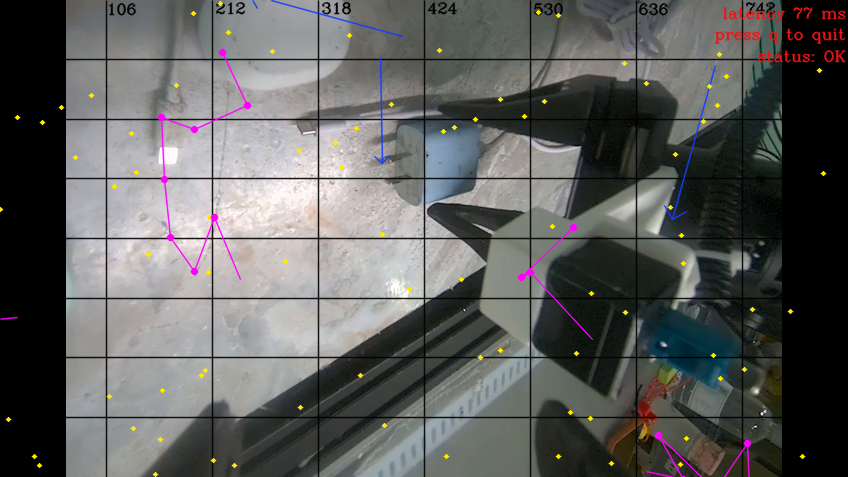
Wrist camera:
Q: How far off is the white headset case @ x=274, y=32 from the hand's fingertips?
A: 13.1 cm
